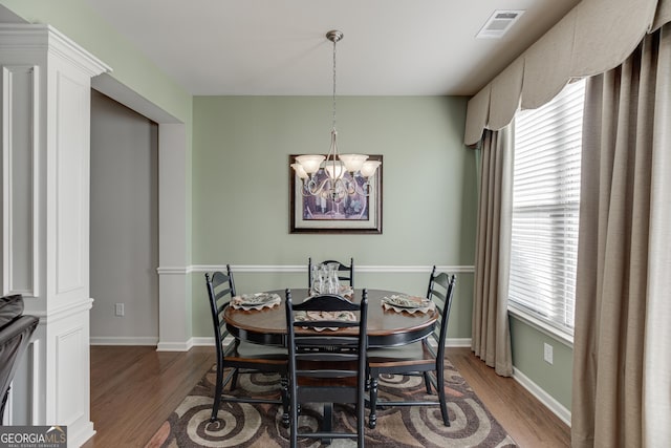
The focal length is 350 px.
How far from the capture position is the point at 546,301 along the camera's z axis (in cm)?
266

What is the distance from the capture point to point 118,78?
2.51 meters

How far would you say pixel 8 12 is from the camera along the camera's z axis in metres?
1.68

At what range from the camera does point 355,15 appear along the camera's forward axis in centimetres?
226

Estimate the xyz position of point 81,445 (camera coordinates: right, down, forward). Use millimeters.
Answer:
(-1527, 1328, 2125)

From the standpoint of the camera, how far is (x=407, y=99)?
12.4 feet

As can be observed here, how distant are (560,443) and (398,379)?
46.6 inches

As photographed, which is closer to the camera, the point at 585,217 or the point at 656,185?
the point at 656,185

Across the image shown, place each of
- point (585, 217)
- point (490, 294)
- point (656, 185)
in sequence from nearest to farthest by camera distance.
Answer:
point (656, 185), point (585, 217), point (490, 294)

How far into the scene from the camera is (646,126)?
5.52ft

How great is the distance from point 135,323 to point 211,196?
1567 millimetres

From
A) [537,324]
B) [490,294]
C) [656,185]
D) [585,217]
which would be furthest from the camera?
[490,294]

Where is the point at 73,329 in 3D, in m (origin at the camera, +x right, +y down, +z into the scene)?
(-1.52, 0.61, 2.05)

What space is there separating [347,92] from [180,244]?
7.69 ft

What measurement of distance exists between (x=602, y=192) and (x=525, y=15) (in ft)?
4.00

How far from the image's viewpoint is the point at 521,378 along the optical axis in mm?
2939

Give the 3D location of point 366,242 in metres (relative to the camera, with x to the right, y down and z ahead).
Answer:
(0.33, 0.20, 3.79)

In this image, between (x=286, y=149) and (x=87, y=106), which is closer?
(x=87, y=106)

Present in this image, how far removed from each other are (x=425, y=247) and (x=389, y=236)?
398 millimetres

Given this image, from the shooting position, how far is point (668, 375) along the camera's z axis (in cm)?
158

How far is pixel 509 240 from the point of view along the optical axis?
3045 mm

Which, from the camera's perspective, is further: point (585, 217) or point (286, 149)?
point (286, 149)

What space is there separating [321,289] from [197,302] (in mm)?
1866
